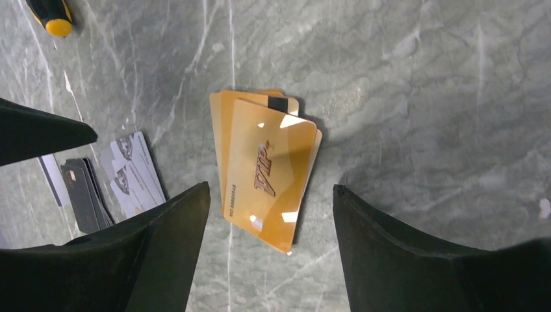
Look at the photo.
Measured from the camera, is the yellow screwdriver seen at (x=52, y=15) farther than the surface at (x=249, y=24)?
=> yes
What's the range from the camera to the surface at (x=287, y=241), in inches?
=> It's 6.8 in away.
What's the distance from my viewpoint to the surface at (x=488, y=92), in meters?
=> Maybe 0.108 m.
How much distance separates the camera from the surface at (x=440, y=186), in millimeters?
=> 126 mm.
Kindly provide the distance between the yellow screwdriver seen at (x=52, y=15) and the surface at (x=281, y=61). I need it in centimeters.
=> About 20.6 cm.
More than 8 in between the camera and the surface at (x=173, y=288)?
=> no
